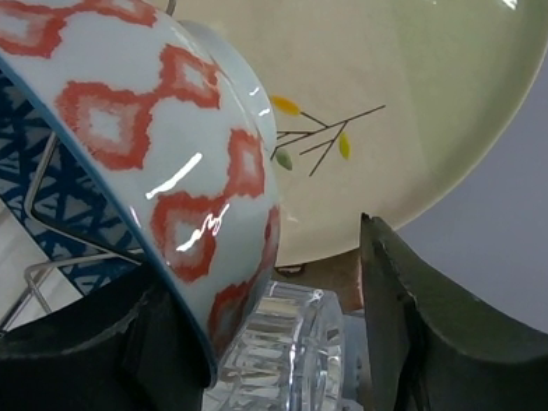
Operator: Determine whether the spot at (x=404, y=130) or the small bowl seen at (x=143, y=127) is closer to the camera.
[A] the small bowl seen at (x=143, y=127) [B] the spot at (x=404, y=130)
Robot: A
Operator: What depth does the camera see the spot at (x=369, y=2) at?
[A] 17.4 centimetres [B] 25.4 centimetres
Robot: A
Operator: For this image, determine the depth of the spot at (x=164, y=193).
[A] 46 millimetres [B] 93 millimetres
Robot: B
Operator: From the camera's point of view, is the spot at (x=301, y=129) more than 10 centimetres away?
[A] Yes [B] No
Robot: A
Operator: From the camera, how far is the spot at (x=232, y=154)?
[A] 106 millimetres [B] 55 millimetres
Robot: A
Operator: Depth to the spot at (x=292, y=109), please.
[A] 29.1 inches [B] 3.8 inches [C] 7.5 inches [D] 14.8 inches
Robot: C
